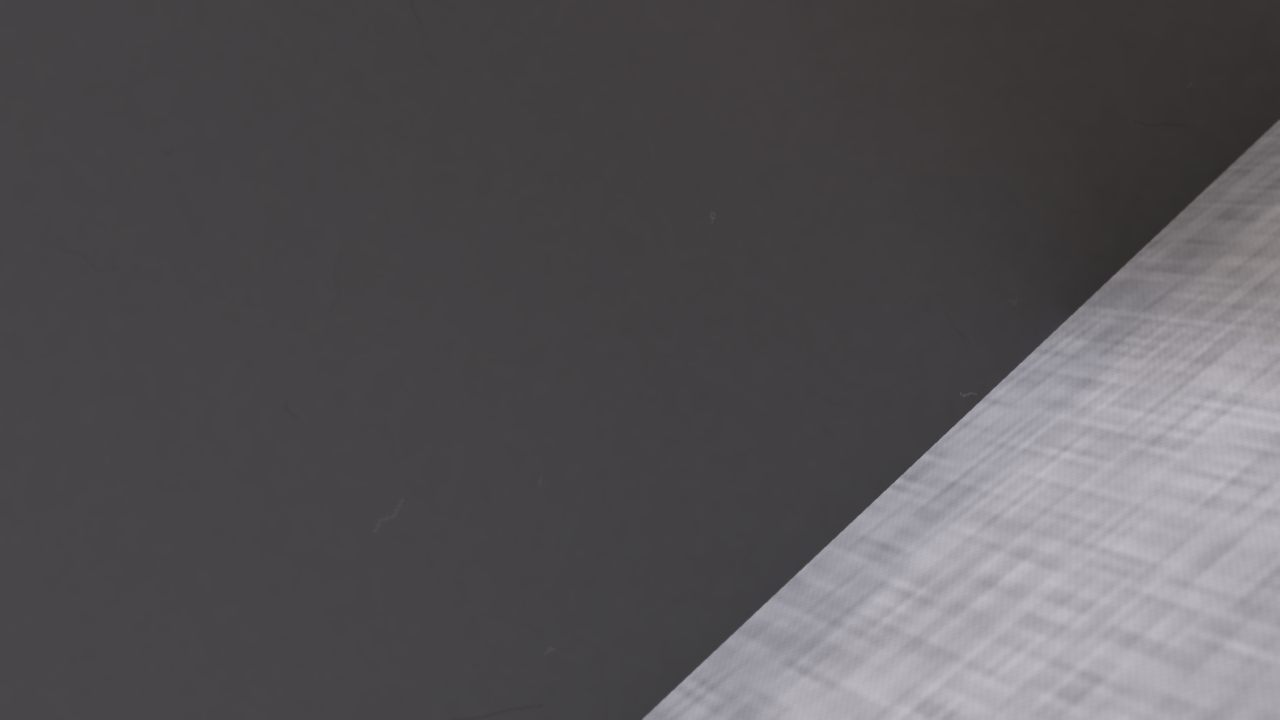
Prompt: More than 0.09 metres between the camera and pixel [171, 59]? True or false?
Response: True

Prompt: Measure the straight-line distance from pixel [41, 693] to pixel [1109, 680]. Report lengths in meters.
Response: 0.106 metres

Prompt: Looking at this photo, what's the depth of pixel [41, 693]? Report lengths in meters.
Response: 0.166 metres

Prompt: is pixel [850, 525] behind pixel [134, 692] depth-wise
True or false?
Response: True

Prompt: At what distance from the camera does pixel [188, 53] appear? Report lengths in meters.
Response: 0.172 metres

Prompt: I want to know how far pixel [1160, 542] is from the camera. Report lengths in meters.
Response: 0.190 metres

